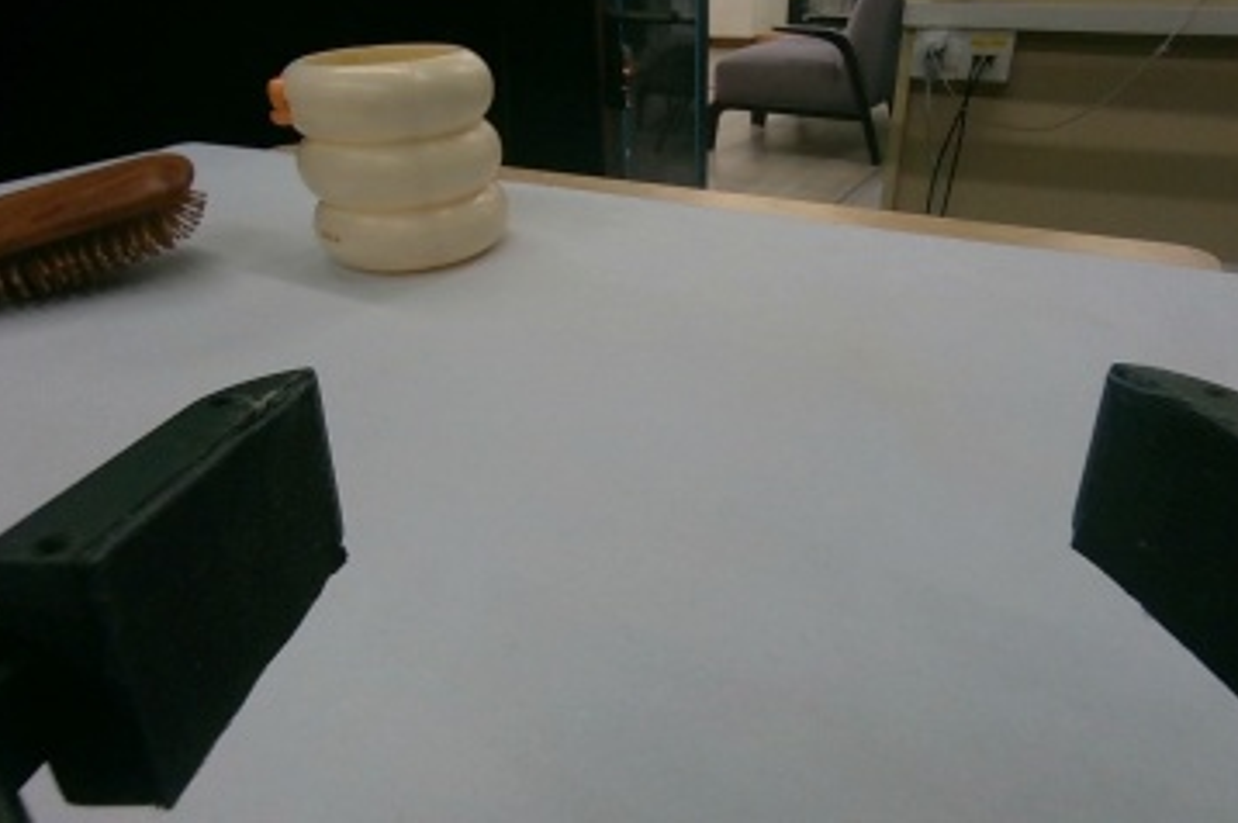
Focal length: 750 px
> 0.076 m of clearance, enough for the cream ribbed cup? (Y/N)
N
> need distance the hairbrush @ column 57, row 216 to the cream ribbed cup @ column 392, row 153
0.159 m
